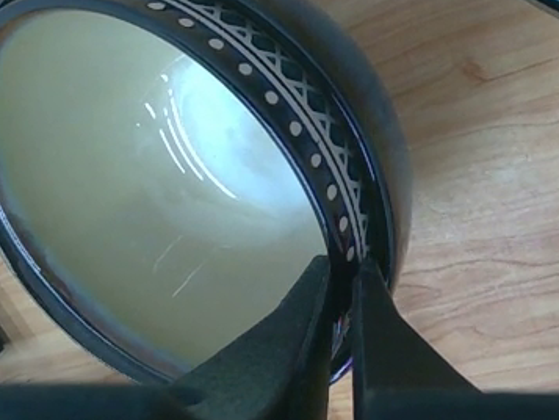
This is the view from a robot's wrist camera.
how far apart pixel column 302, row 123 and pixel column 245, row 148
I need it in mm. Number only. 58
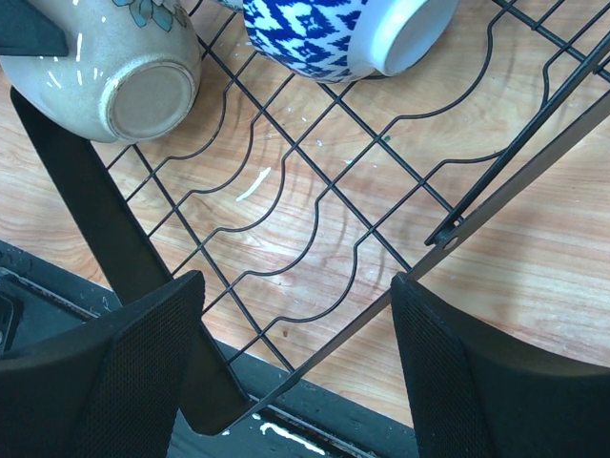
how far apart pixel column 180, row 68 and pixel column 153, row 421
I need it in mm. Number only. 211
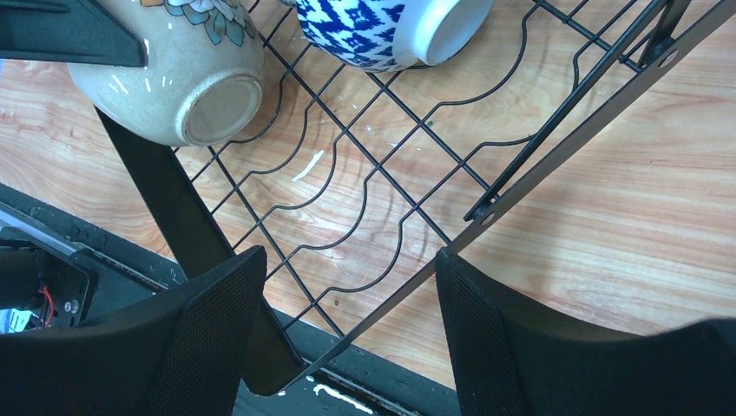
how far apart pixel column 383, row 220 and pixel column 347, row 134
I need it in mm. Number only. 65
